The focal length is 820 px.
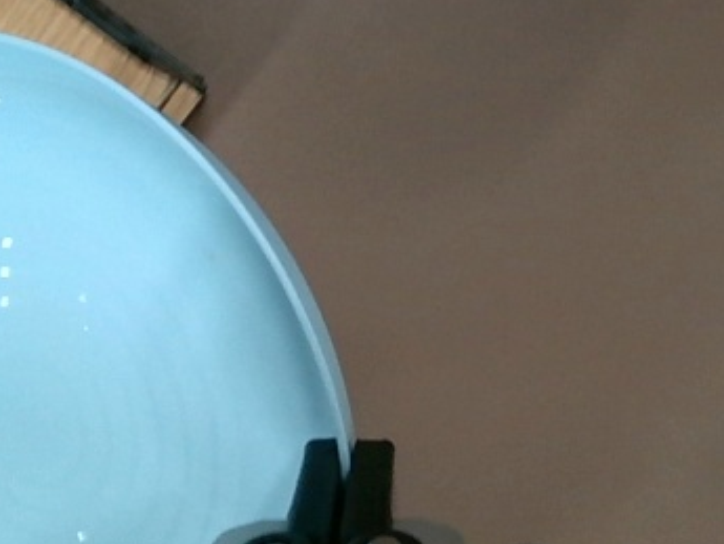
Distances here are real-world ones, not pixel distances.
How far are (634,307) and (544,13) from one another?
0.22m

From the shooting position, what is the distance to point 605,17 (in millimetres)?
527

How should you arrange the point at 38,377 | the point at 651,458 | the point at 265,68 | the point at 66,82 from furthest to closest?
the point at 651,458 > the point at 265,68 > the point at 38,377 > the point at 66,82

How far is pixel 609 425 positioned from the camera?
0.59 metres

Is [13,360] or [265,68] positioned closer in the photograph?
[13,360]

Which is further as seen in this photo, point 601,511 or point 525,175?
point 601,511

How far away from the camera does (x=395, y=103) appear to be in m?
0.53

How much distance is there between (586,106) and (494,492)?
279 mm

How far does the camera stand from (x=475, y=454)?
583 mm

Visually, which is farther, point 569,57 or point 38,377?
point 569,57

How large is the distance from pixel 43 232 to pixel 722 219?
1.685 feet

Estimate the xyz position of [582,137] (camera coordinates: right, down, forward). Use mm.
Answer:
(151, -92, 543)

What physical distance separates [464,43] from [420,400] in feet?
0.80

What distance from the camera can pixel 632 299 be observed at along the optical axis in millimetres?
571

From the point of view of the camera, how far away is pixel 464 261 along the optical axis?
21.72 inches

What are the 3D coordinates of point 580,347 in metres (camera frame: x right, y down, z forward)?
(0.154, 0.053, 0.575)

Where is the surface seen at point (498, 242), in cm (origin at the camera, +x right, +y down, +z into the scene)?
(9.3, -2.1, 55.2)

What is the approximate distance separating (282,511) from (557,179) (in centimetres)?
42.0

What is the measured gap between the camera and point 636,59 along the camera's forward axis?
535mm

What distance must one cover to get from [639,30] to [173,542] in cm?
47.3

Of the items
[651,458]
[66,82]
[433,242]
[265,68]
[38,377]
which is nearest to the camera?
[66,82]

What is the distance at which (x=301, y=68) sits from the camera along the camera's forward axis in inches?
20.22

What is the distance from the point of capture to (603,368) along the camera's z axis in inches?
22.84
